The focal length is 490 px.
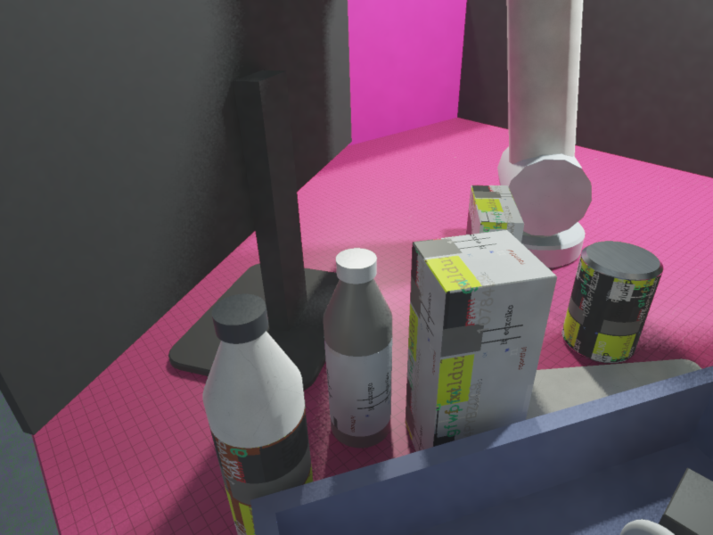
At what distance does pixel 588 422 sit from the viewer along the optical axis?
1.171ft

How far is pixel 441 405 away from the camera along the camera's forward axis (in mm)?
346

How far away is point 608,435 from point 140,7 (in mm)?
450

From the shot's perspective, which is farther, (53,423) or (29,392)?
(53,423)

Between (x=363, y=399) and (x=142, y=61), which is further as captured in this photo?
(x=363, y=399)

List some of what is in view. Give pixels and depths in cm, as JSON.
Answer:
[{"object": "can", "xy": [610, 300], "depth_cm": 47.2}, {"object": "bottle", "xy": [254, 409], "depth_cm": 27.9}, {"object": "box", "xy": [473, 334], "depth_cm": 31.8}]

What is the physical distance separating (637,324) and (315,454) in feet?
1.109

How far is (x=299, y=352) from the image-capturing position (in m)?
0.524

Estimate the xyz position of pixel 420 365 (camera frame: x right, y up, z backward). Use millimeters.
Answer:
(49, -75, -373)

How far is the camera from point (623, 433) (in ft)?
1.250

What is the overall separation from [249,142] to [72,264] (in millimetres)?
207

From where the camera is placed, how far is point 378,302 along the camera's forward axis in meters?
0.369

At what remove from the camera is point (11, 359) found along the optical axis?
0.857 feet

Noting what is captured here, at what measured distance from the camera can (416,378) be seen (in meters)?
0.389

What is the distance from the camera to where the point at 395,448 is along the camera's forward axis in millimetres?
427

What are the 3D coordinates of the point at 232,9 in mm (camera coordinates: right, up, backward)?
(-104, 217, -410)

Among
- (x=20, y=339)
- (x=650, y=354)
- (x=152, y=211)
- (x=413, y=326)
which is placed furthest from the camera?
(x=650, y=354)

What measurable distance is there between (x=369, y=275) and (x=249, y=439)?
0.454 feet
